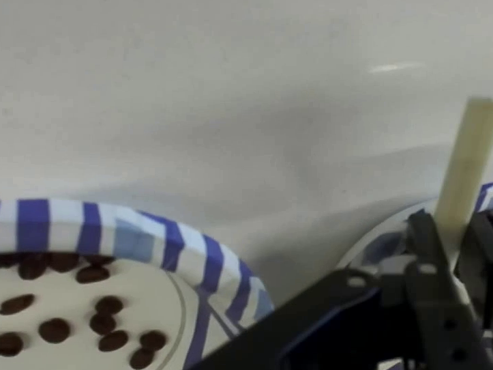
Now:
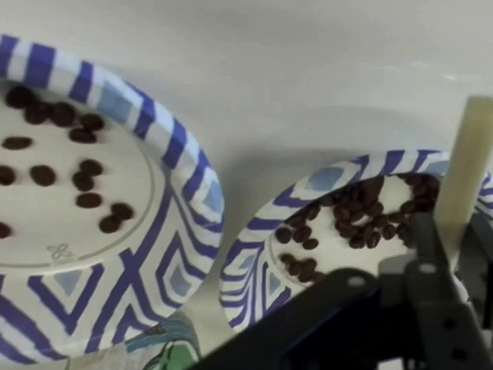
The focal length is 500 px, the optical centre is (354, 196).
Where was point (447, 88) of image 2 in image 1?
hidden
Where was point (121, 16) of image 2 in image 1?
[110, 128]
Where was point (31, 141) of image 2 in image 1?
[32, 298]
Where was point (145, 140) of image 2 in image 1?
[175, 271]
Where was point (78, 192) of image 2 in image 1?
[99, 335]
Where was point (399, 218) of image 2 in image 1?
hidden
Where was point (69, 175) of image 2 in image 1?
[85, 320]
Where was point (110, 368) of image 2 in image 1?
out of view
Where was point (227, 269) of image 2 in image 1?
out of view
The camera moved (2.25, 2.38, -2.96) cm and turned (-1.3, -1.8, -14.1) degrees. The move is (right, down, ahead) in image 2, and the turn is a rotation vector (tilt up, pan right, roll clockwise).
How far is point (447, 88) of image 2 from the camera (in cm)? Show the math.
Match in image 1: hidden, so can't triangulate
Depth by eye ≈ 23.1 cm
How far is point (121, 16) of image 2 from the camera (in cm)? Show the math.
Match in image 1: (110, 128)
Lens distortion: small
With the camera's turn undone = (110, 128) rotated by (1.3, 1.8, 14.1) degrees = (153, 63)
Disparity in y = 63 − 16 = 47 px
Pixels from centre = 63 − 196 = -133 px
Depth = (focal length × move down − pixels from centre × move ahead) ÷ disparity = (500 × 2.38 − (-133) × (-2.96)) ÷ 47 = (1190 − 393.68) ÷ 47 = 796.32 ÷ 47 = 16.9 cm
